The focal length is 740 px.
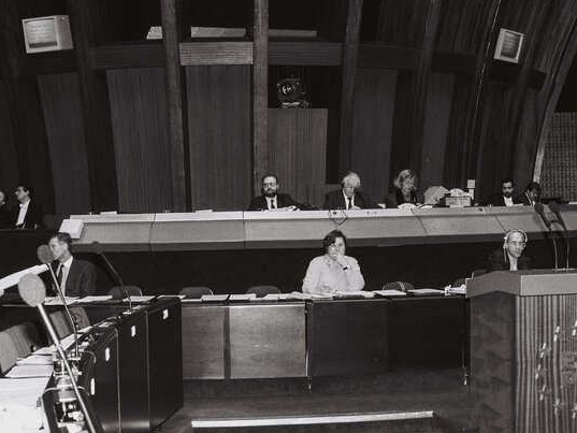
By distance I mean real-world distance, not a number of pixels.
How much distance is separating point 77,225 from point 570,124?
12.1m

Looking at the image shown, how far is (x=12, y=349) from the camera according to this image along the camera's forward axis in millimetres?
3337

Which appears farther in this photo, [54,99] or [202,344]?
[54,99]

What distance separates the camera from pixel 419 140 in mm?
11323

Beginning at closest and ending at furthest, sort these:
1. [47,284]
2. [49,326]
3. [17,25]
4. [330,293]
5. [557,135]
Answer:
[49,326] < [330,293] < [47,284] < [17,25] < [557,135]

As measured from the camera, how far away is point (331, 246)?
6.38m

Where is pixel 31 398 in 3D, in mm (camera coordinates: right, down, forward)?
(-765, 541, 2175)

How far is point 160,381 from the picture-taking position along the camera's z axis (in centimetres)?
445

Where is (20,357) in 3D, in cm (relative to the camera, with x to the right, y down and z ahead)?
(-124, 65, 338)

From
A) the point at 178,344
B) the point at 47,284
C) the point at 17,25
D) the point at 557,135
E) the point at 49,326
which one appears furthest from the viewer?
the point at 557,135

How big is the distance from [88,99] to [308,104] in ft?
11.0

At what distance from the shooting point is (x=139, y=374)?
3.86 metres

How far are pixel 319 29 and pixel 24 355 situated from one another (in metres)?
8.93

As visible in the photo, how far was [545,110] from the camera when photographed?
13.4 m

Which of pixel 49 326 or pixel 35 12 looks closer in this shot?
pixel 49 326

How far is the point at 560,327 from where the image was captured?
424cm

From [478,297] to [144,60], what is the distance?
7.29 metres

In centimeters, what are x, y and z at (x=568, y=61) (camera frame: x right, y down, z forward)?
(498, -275, 1327)

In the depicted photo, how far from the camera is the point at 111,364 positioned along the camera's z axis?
124 inches

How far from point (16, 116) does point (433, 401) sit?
26.4 feet

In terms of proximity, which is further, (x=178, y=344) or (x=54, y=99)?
(x=54, y=99)

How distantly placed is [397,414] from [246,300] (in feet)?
4.74

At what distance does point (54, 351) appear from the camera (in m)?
2.90
